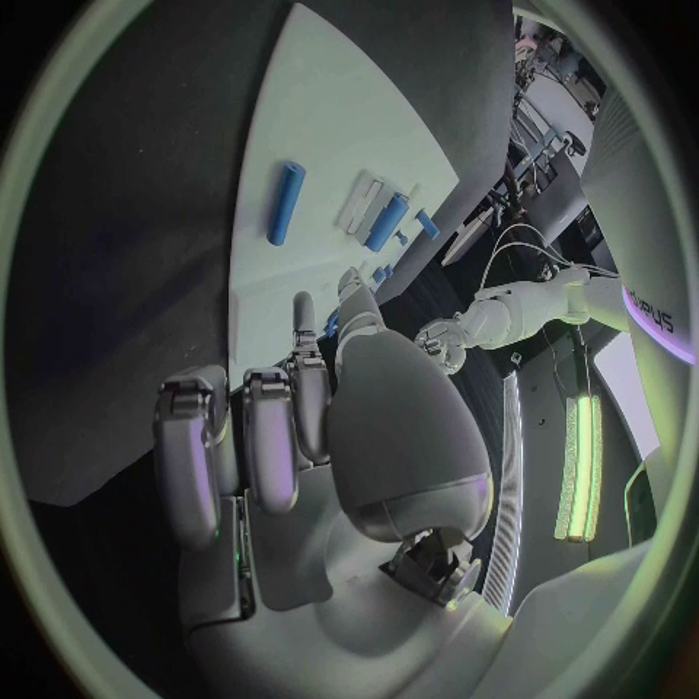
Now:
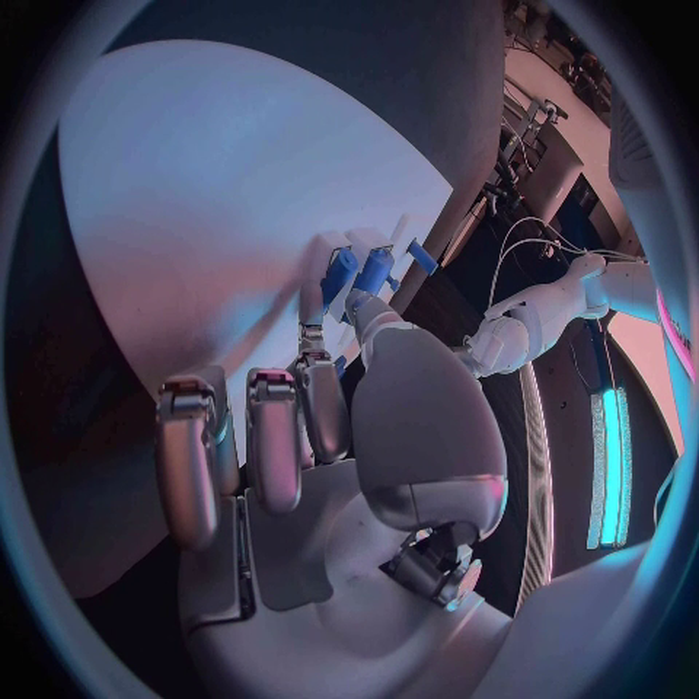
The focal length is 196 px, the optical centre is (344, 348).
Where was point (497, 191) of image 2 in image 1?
[502, 201]
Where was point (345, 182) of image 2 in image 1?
[387, 142]
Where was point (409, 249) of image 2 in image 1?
[418, 217]
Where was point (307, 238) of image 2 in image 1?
[358, 168]
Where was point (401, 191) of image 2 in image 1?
[418, 164]
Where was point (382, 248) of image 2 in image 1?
[401, 195]
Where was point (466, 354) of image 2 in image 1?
[455, 326]
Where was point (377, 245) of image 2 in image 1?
[399, 192]
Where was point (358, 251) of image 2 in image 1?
[387, 191]
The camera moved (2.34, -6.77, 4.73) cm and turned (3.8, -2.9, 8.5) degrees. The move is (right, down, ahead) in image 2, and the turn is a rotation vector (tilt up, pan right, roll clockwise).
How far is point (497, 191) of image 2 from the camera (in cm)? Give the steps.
In image 1: (502, 201)
Lens distortion: too large to triangulate
Depth by eye ≈ 52.9 cm
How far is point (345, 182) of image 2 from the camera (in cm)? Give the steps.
In image 1: (387, 142)
Lens distortion: too large to triangulate
Depth by eye ≈ 9.9 cm
